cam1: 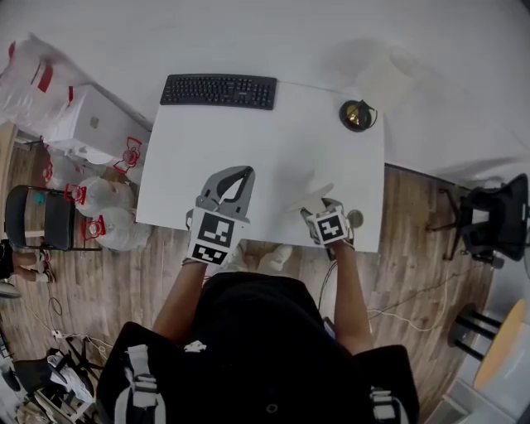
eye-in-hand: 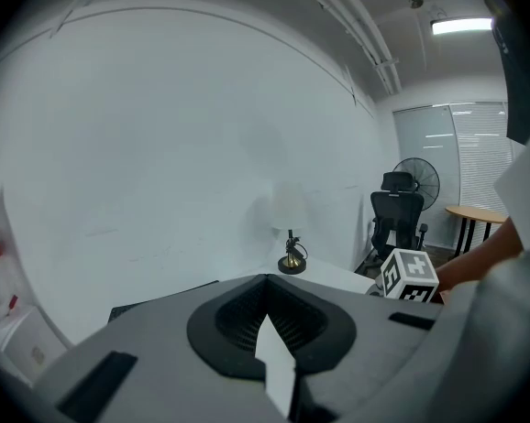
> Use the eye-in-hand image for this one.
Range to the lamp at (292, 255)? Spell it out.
Fifty-nine centimetres
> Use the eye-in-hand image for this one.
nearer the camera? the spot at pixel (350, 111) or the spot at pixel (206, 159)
The spot at pixel (206, 159)
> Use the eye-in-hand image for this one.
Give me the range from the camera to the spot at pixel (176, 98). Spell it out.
Thirty-seven centimetres
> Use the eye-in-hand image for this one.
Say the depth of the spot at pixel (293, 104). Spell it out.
Sixty-seven centimetres
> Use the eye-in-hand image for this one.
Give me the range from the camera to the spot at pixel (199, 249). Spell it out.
Forty-eight centimetres
